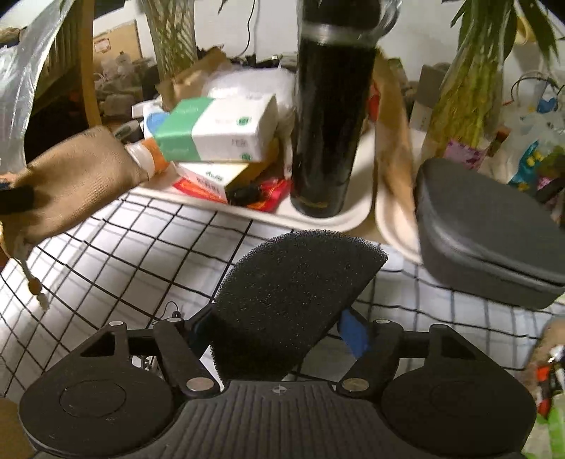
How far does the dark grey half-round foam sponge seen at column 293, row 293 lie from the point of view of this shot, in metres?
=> 0.122 metres
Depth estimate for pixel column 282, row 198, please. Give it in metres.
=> 0.303 metres
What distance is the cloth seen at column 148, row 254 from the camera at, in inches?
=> 10.1 inches
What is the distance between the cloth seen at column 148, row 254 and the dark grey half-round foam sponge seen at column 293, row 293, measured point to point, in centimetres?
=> 19.7 centimetres
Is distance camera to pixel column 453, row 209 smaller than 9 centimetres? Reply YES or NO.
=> NO
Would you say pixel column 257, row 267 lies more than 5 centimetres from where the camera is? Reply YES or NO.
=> YES
